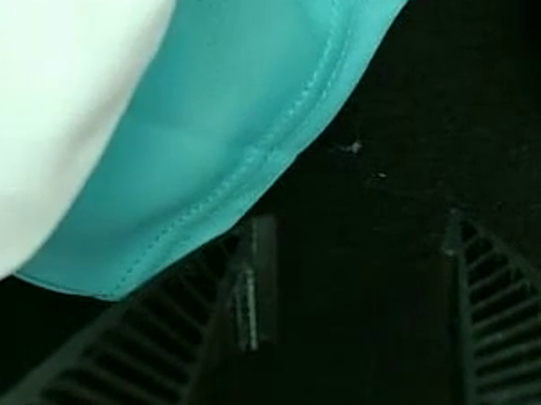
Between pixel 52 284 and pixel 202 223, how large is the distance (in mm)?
32

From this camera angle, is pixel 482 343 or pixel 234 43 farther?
pixel 234 43

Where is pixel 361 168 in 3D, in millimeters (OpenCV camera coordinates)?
(23, -8, 201)

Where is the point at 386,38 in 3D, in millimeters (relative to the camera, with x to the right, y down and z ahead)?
(26, -37, 180)

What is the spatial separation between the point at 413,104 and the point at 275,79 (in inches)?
1.91

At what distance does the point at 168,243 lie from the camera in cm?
17.3

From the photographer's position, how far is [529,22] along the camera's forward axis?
177 millimetres

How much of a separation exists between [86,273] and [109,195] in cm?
2.3

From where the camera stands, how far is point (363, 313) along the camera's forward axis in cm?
23.0

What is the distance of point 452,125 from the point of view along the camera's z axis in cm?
19.4

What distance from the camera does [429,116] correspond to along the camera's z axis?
19.3 centimetres

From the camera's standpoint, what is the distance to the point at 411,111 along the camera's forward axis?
0.192 meters

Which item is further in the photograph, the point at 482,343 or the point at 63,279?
the point at 63,279

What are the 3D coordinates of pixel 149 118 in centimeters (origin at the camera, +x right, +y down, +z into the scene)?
(-2.2, -1.5, 14.9)

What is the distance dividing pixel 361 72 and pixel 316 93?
13mm

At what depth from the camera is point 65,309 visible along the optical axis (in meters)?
0.230

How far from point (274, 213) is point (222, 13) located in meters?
0.075

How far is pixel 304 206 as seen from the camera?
20.8 centimetres

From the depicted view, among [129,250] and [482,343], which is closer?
[482,343]

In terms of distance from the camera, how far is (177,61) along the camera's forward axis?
0.478ft
